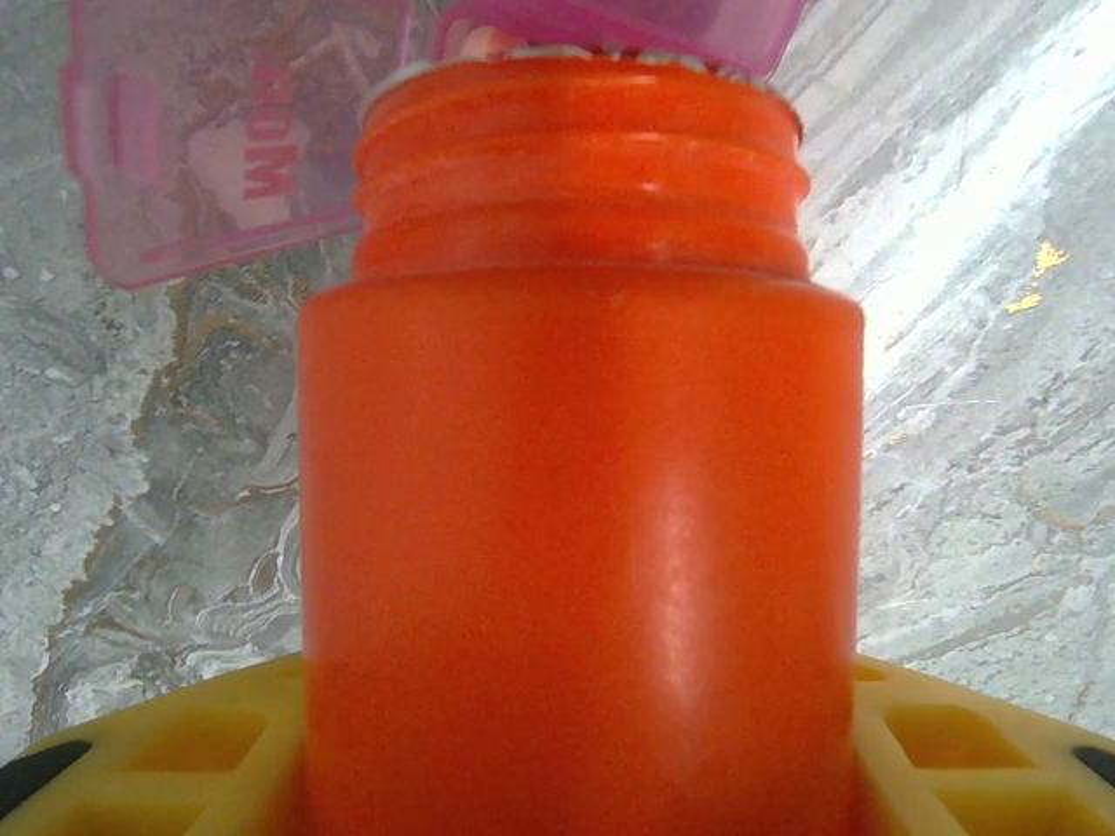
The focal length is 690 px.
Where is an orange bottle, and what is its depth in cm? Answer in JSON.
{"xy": [575, 490], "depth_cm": 5.1}
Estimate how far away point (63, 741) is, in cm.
6.3
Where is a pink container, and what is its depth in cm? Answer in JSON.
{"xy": [211, 157], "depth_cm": 11.0}
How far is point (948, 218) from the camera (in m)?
0.104
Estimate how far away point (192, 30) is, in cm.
10.0
